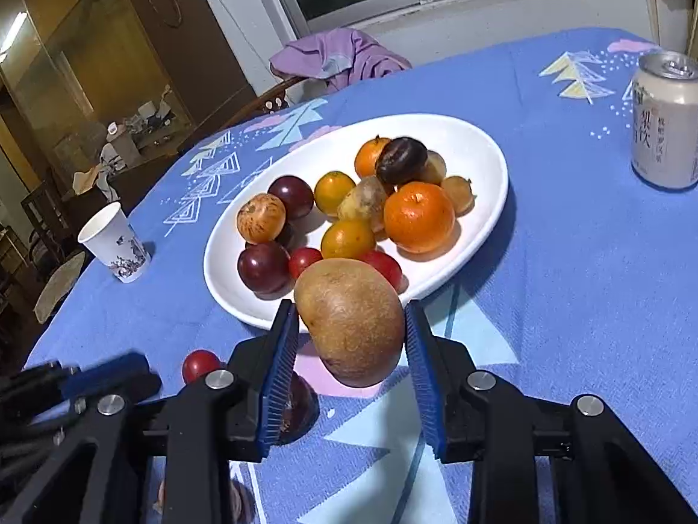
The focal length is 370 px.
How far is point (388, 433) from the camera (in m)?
0.17
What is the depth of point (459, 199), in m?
0.26
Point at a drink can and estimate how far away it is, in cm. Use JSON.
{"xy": [659, 138], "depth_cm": 18.6}
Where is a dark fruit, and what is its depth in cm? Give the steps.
Position in the image: (261, 266)
Opposite edges: (262, 243), (264, 294)
Size in pixels = sqrt((264 - 262)**2 + (294 - 243)**2) = 51 px
True size ~ 3.6 cm
Distance from the camera = focal length * true size / size in pixels = 370 * 3.6 / 51 = 26.1 cm
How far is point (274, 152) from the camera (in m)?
0.52
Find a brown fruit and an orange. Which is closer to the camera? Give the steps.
Brown fruit: at (351, 312), depth ~ 10.7 cm
Orange: at (418, 211), depth ~ 22.9 cm
Depths: 10.7 < 22.9
Closer: brown fruit
